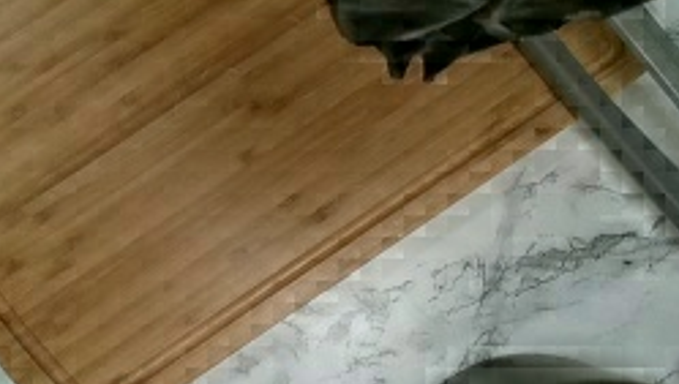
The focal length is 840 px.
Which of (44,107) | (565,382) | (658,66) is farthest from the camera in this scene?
(44,107)

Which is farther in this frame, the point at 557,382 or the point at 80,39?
the point at 80,39

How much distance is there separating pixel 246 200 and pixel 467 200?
12.9 cm

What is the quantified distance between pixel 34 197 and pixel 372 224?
19.3cm

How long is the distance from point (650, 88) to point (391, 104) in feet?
0.503

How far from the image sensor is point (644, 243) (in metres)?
0.498

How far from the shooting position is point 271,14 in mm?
484

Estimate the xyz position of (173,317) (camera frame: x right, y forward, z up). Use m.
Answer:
(-0.094, 0.467, -0.071)

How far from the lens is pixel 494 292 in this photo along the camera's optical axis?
0.493 meters

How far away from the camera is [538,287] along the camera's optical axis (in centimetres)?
49.4

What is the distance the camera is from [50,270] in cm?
46.4

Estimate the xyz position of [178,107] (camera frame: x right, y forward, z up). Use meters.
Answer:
(-0.092, 0.476, 0.048)

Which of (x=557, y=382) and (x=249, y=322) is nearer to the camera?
(x=557, y=382)

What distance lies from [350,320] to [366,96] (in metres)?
0.129

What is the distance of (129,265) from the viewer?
46.7cm

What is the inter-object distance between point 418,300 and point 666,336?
5.54 inches

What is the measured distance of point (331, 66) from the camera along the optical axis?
483 mm

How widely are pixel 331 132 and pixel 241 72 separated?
0.062m

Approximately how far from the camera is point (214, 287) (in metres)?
0.469

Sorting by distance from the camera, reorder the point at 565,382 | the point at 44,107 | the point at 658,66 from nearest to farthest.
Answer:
1. the point at 565,382
2. the point at 658,66
3. the point at 44,107

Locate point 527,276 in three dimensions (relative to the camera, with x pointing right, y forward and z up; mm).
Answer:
(108, 494, -49)

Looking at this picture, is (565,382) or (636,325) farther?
(636,325)

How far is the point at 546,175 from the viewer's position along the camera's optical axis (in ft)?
1.641
